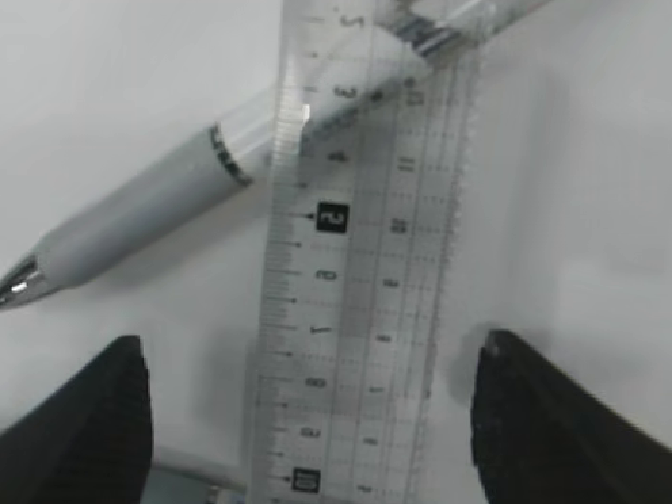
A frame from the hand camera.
- Suppose the grey pen at pixel 149,205 and the ruler at pixel 355,252 swapped positions. From the camera's view, which side of the ruler at pixel 355,252 would the grey pen at pixel 149,205 sit on, left or right?
= right
- If the aim is to nudge the grey pen at pixel 149,205 so it ends up nearer the ruler at pixel 355,252, should the gripper contact the grey pen at pixel 149,205 on its right or left side from the camera's perspective?
= left
